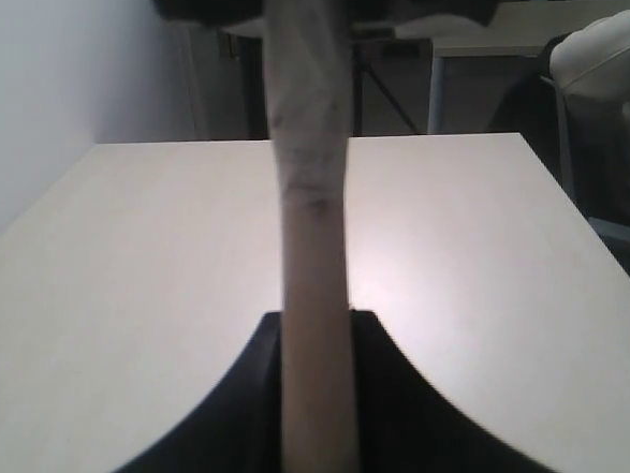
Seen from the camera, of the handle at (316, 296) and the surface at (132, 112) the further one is the surface at (132, 112).
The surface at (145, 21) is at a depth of one thousand sixty millimetres.
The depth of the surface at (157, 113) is one thousand one hundred forty millimetres.
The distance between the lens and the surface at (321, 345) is eighty-eight millimetres.
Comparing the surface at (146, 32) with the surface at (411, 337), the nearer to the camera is the surface at (411, 337).
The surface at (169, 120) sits one thousand two hundred seventeen millimetres from the camera.
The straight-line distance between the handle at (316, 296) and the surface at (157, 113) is one thousand one hundred forty millimetres.
